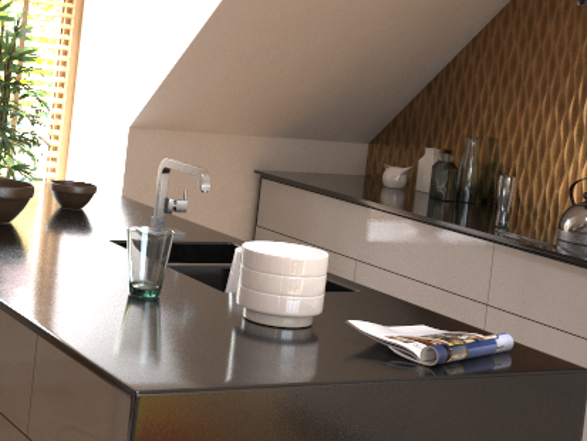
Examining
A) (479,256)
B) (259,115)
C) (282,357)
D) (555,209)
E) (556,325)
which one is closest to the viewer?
(282,357)

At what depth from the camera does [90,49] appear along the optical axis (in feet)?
18.4

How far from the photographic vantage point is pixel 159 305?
2657 mm

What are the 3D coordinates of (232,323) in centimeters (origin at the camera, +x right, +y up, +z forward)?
(-12, -21, 257)

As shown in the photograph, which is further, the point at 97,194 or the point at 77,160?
the point at 77,160

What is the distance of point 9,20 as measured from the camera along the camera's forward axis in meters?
5.01

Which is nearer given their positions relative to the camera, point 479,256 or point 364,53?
point 479,256

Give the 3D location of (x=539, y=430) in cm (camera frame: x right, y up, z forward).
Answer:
(47, -40, 251)

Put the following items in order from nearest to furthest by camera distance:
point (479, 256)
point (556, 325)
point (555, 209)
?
point (556, 325)
point (479, 256)
point (555, 209)

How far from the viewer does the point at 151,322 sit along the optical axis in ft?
8.18

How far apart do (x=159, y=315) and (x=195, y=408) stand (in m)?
0.52

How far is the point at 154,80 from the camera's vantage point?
16.7ft

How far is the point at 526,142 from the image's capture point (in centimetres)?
510

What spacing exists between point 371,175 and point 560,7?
136cm

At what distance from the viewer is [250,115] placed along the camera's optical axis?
5447 mm

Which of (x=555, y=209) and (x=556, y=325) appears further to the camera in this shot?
(x=555, y=209)

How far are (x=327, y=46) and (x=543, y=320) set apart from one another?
1.54 m

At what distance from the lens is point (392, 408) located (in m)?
2.30

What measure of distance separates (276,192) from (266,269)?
2962mm

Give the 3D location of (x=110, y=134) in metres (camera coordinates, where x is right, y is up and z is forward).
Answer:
(-0.79, 0.37, 5.41)

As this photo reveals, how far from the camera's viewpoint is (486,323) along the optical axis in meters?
4.40

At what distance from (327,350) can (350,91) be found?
10.4ft

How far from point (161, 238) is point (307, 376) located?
0.59 m
